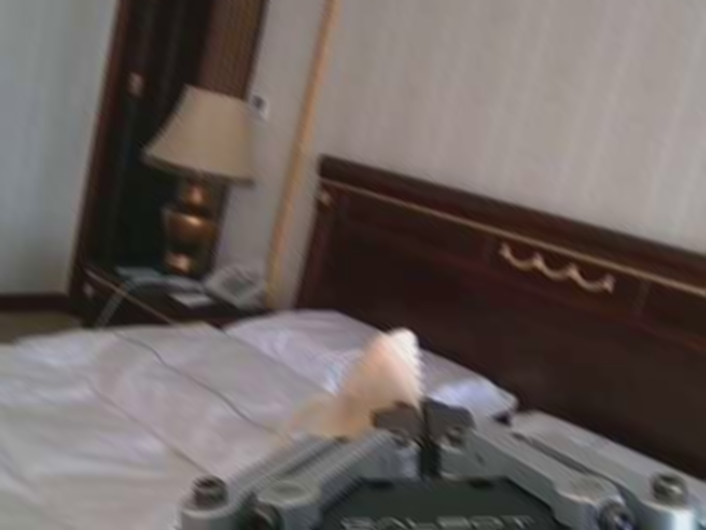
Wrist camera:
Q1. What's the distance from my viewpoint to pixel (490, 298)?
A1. 2.1 meters.

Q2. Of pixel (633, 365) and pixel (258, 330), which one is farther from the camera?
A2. Pixel (258, 330).

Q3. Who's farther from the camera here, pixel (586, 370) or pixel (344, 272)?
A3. Pixel (344, 272).

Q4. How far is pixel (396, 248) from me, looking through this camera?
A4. 2.3 meters.

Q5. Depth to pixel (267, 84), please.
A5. 2.8 meters.

